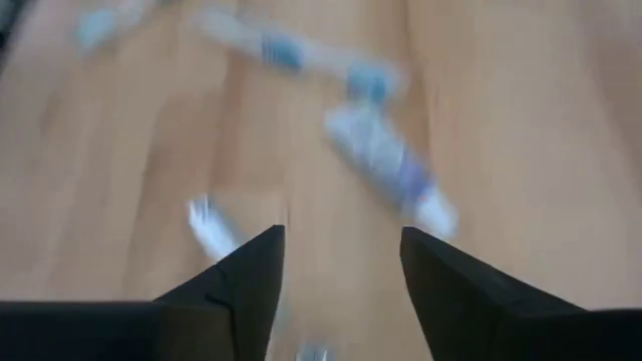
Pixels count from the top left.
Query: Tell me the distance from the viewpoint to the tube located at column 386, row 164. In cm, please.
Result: It's about 18.4 centimeters away.
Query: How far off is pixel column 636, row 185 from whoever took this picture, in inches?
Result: Approximately 7.2 inches.
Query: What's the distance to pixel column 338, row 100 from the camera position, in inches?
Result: 8.8 inches, roughly.
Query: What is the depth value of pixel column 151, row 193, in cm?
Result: I'd say 20.8 centimeters.
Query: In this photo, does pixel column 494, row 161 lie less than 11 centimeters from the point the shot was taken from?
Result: no
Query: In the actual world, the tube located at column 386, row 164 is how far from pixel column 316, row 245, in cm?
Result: 6.0 centimeters or so.
